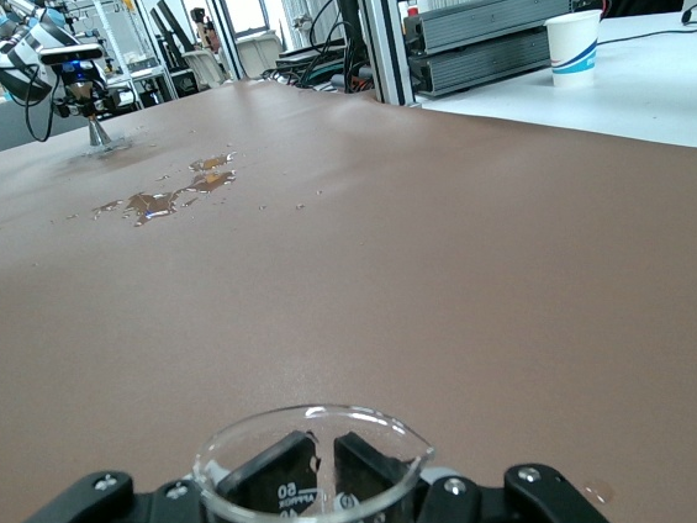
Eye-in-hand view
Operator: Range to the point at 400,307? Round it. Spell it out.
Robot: twenty-seven centimetres
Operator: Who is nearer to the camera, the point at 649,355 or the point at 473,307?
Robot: the point at 649,355
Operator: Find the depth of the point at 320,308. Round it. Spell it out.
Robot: twenty-eight centimetres
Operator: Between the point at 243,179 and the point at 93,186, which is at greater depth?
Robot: the point at 93,186
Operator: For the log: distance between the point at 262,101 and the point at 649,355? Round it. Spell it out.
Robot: one hundred five centimetres
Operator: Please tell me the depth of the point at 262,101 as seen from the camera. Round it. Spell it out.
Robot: one hundred eleven centimetres
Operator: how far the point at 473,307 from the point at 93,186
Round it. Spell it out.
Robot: sixty-eight centimetres
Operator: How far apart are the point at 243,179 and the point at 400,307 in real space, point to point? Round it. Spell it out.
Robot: thirty-six centimetres
